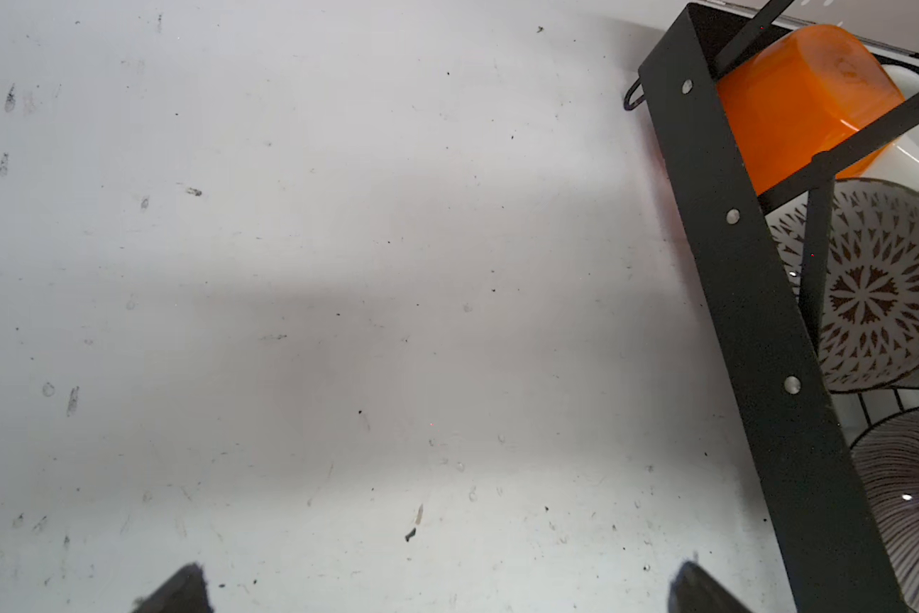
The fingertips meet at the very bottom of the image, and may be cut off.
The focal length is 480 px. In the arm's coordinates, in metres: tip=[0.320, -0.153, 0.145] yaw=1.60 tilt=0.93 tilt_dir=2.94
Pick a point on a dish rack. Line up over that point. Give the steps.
Dish rack: pixel (848, 601)
Going straight down, the gripper lands at: (343, 565)
Gap right in the picture ≈ 0.223 m
Gap up in the picture ≈ -0.017 m
Picture right, in the arm's axes = (cos(yaw), sin(yaw)) = (cos(1.60), sin(1.60)) = (-0.029, 1.000)
Picture up, in the arm's axes = (-sin(yaw), cos(yaw)) = (-1.000, -0.029)
Move = gap right × picture right + gap up × picture up = 0.223 × (-0.029, 1.000) + (-0.017) × (-1.000, -0.029) = (0.011, 0.223) m
New position = tip + move = (0.320, -0.153) + (0.011, 0.223) = (0.331, 0.070) m
Distance to move = √(0.011² + 0.223²) = 0.223 m
Lined up to begin with (within 0.02 m)? 0.223 ≥ 0.02, so no
